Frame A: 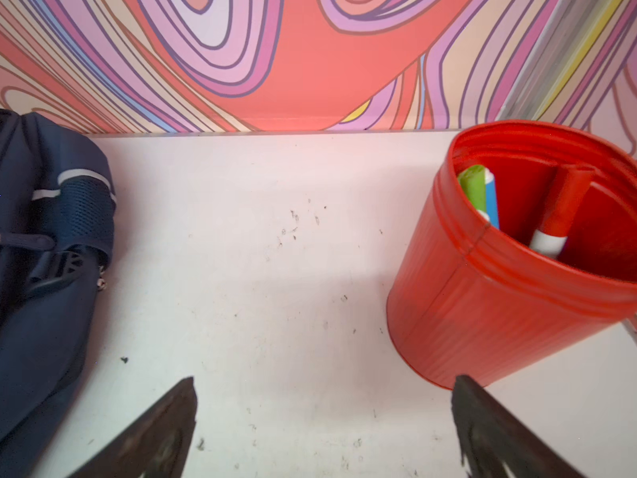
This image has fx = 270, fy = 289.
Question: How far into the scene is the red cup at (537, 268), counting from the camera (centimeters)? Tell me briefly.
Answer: 10.1 cm or so.

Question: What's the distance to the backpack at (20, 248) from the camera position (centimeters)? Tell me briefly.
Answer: Maybe 21.7 cm.

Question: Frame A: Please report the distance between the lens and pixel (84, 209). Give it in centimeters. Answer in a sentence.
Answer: It's 25.2 cm away.

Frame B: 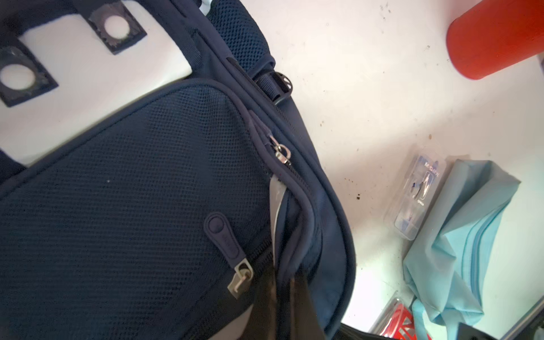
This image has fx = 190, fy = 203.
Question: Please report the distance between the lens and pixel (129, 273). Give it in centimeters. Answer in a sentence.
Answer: I'd say 10.8 cm.

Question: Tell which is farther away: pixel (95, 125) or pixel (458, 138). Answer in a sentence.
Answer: Pixel (458, 138) is farther.

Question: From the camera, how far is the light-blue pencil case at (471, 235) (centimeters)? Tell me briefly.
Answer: Somewhere near 26.8 cm.

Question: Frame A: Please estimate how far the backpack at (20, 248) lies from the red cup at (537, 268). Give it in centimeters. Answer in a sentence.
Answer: It comes to 33.6 cm.

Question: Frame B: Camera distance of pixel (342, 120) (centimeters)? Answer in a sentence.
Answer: Its depth is about 26.6 cm.

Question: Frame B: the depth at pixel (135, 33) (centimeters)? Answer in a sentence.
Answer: I'd say 12.3 cm.

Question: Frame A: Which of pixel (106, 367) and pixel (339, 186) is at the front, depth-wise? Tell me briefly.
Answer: Looks like pixel (106, 367).

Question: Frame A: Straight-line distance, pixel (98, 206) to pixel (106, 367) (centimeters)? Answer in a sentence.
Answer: It's about 13.6 cm.

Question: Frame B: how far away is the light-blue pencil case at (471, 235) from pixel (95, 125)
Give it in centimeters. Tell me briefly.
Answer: Around 43.2 cm, point to point.

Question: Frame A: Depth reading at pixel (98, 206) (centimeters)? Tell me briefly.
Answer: Roughly 26.2 cm from the viewpoint.

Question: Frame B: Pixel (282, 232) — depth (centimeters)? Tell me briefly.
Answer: Roughly 9.9 cm.

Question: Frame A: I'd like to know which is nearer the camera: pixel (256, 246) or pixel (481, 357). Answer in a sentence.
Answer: The nearer one is pixel (481, 357).

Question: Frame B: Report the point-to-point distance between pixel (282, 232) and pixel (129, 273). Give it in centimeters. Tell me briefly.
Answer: Close to 9.1 cm.

